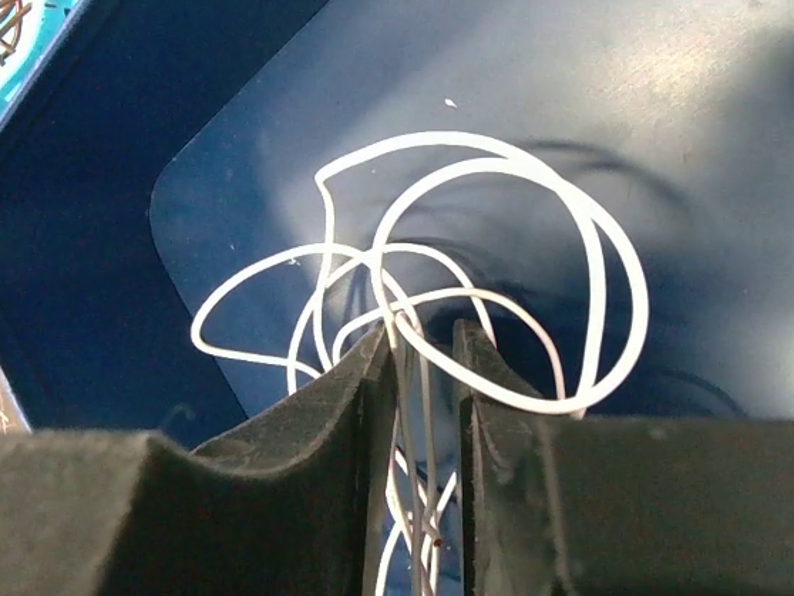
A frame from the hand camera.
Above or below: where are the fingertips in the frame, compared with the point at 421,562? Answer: above
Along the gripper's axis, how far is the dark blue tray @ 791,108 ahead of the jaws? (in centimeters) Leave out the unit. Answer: 1.1
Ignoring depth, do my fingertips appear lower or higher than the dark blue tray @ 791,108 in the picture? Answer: lower
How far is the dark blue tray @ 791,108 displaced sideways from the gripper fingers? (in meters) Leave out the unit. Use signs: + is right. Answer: 0.070
